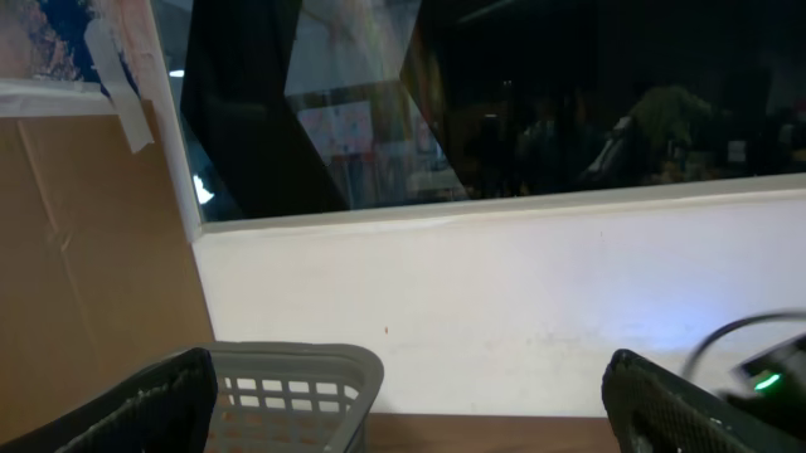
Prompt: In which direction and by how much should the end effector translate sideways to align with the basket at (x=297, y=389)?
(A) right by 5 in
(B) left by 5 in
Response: (B)

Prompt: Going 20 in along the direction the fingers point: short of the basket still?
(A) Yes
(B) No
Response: (B)

